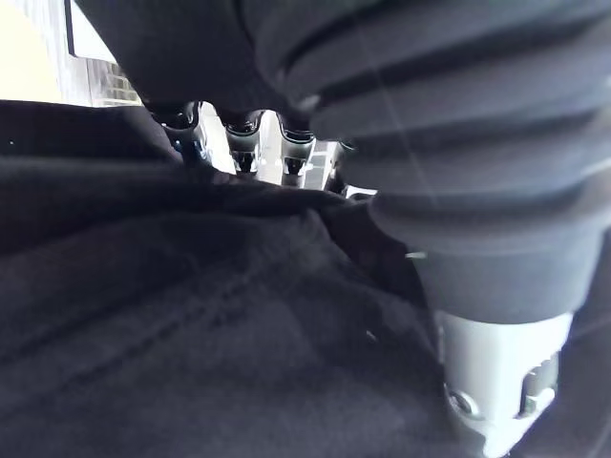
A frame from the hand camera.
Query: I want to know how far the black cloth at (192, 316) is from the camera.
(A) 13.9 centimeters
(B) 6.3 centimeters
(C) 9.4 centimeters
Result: (C) 9.4 centimeters
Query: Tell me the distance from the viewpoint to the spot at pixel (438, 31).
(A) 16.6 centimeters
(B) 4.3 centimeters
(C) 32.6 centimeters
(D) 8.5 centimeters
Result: (B) 4.3 centimeters
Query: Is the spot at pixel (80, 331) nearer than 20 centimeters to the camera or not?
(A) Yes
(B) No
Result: (A) Yes
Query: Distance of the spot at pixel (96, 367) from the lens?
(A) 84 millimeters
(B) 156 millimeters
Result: (A) 84 millimeters
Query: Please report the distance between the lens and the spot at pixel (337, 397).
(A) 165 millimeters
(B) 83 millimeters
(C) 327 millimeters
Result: (B) 83 millimeters
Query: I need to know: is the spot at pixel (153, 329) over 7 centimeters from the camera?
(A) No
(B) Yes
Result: (B) Yes
